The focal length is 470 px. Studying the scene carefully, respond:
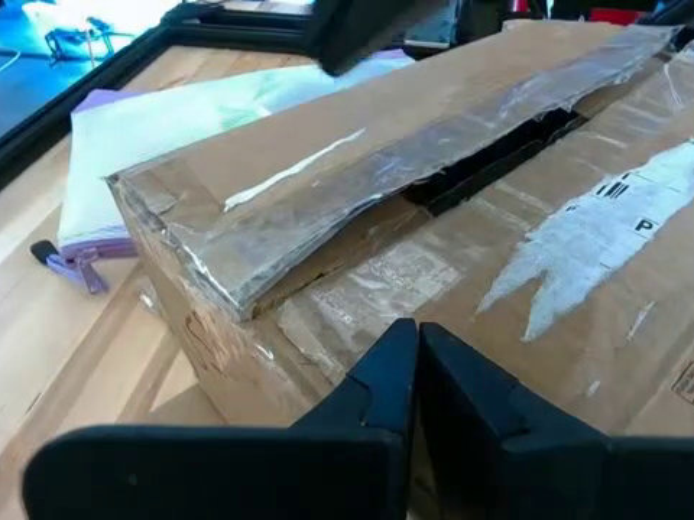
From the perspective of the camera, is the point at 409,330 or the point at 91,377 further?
the point at 91,377

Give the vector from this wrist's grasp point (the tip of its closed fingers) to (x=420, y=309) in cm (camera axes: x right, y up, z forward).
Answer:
(0.3, 0.7, 1.3)

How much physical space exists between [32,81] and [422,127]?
10.124ft

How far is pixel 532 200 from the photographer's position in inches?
6.00

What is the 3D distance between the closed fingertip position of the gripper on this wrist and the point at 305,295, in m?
0.033

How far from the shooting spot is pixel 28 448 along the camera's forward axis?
229 millimetres

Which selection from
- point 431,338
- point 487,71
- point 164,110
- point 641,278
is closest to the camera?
point 431,338

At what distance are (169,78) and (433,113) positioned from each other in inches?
16.34

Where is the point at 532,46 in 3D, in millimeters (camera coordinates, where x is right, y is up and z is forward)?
(96, 110, 235)

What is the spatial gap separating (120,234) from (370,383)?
27.2cm

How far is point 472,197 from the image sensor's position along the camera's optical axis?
152mm

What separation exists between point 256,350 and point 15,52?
349.8cm

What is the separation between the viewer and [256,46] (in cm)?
55.2

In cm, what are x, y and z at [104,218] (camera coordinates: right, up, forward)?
(-15.9, 2.7, 31.6)

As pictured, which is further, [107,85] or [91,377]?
[107,85]

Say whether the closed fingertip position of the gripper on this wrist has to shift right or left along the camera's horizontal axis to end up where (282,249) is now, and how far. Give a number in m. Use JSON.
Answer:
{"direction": "left", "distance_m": 0.034}

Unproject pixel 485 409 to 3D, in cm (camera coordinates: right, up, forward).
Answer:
(1.9, -2.1, 6.4)

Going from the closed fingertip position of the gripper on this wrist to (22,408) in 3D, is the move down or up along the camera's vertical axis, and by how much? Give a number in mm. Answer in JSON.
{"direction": "down", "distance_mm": 55}

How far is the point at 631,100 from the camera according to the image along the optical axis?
0.197 metres

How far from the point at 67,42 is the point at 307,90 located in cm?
301.3

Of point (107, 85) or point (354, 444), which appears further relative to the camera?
point (107, 85)

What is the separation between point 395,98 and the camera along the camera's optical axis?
0.636 feet

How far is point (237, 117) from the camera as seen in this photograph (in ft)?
1.262

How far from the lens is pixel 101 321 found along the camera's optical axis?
0.924ft

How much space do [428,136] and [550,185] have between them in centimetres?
4.6

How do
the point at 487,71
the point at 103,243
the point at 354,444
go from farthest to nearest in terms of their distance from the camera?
the point at 103,243 → the point at 487,71 → the point at 354,444

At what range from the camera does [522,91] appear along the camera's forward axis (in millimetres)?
194
